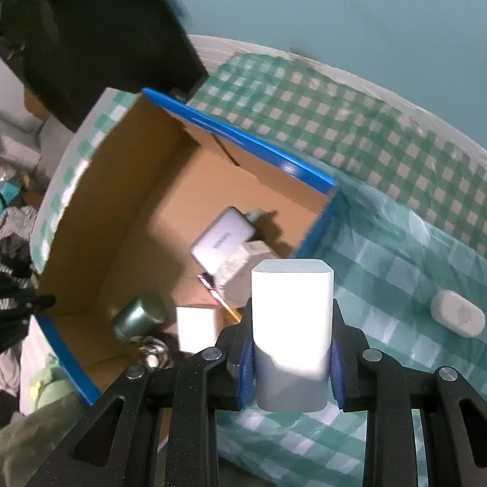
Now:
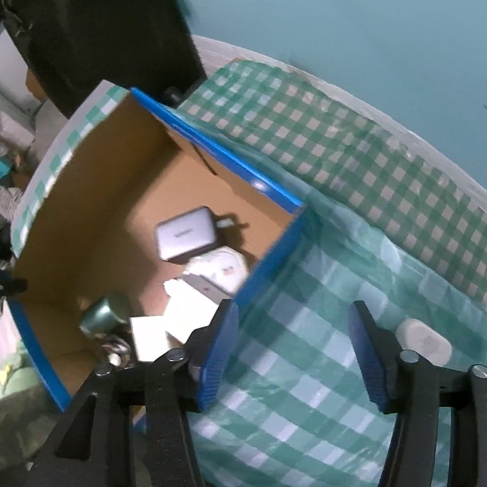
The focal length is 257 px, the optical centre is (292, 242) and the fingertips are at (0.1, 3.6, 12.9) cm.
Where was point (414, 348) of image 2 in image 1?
[450, 320]
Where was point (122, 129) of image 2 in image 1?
[137, 131]
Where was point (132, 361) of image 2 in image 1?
[170, 360]
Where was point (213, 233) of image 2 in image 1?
[243, 224]
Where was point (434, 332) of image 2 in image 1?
[467, 302]
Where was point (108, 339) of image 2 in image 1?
[144, 341]
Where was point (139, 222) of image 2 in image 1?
[164, 222]
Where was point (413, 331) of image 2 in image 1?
[448, 301]
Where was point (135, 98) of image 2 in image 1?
[148, 98]
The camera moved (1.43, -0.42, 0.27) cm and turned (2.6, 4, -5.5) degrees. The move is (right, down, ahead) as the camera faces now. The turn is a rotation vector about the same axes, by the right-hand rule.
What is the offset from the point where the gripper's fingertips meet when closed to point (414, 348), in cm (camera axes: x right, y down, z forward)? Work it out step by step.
Match in image 1: (450, 320)
Lens distortion: too large to triangulate
Depth by eye: about 22.3 cm
Right of the camera: about 12.4 cm
Down from the camera: about 10.8 cm
Offset = (right, down, depth) - fingertips = (12.4, 10.8, 22.3) - (0.1, 3.6, 12.9) = (12.3, 7.2, 9.4) cm
Between the fingers? no
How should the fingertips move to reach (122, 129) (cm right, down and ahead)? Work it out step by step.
Match in image 1: (137, 131)
Lens distortion: too large to triangulate
Depth by eye: about 22.0 cm
Right of the camera: about -18.9 cm
Down from the camera: about -12.6 cm
Offset = (right, down, depth) - fingertips = (-18.9, -12.6, 22.0) - (0.1, 3.6, 12.9) = (-19.0, -16.2, 9.1) cm
Between the fingers? no
